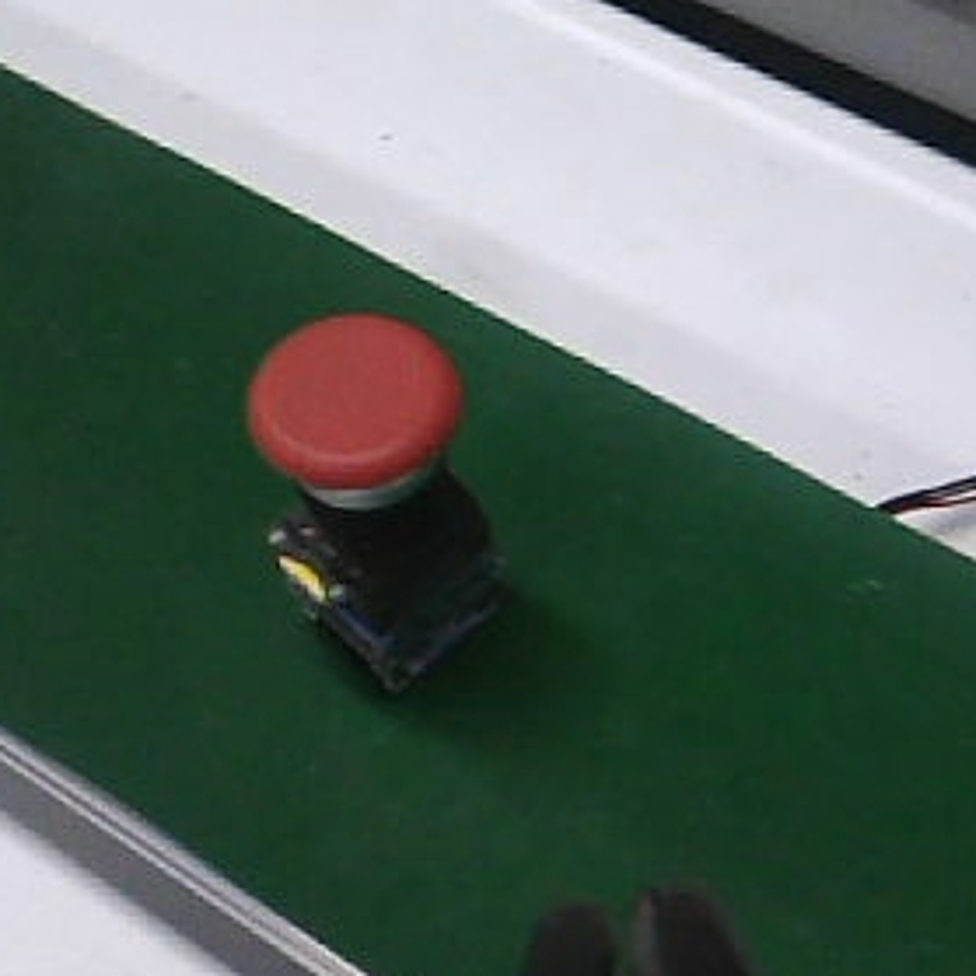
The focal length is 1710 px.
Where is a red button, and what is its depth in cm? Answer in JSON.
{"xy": [355, 400], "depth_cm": 29.8}
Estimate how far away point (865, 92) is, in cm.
54.1
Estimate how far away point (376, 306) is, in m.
0.398
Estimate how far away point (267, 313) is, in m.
0.396
